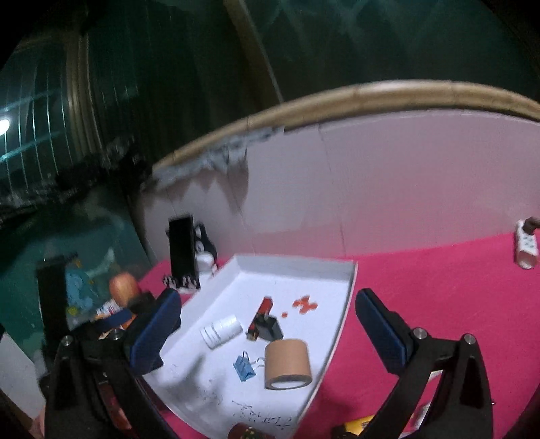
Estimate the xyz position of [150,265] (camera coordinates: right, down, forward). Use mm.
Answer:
(-379, 121, 587)

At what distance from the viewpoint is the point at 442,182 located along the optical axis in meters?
0.259

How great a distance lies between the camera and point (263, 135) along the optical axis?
0.362 metres

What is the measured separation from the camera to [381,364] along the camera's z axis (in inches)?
7.00

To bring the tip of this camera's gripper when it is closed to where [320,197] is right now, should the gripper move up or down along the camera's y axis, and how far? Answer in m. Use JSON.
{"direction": "up", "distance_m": 0.091}

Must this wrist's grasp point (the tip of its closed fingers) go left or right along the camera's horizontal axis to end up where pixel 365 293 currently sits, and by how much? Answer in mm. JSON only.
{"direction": "right", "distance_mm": 51}

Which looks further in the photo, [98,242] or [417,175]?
[98,242]

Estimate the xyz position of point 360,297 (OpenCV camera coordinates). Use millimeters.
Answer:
(51, 39, 103)

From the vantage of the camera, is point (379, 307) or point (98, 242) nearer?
point (379, 307)

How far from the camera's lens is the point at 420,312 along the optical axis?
21.2 centimetres

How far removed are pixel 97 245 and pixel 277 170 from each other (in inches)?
19.62

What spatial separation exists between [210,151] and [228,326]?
1.107 feet

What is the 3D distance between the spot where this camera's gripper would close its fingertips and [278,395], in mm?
169

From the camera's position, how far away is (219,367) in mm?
237

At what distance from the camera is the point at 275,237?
17.07 inches

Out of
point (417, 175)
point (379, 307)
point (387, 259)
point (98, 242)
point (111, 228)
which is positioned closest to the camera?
point (379, 307)

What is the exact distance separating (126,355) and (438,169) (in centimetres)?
42.5

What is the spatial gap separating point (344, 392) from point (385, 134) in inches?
14.32

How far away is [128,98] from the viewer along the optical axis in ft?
1.916

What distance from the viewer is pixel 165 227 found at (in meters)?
0.549

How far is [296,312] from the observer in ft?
0.991

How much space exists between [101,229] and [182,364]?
0.423 meters

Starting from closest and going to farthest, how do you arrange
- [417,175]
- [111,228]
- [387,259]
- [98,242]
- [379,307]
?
[379,307]
[417,175]
[387,259]
[98,242]
[111,228]

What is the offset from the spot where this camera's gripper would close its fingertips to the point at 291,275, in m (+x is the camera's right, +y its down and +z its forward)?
(0.043, 0.052, 0.251)

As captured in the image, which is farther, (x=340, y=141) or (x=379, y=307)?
(x=340, y=141)

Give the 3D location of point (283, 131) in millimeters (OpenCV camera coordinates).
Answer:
(28, -178, 353)

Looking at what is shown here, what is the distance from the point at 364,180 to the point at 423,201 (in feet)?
0.391
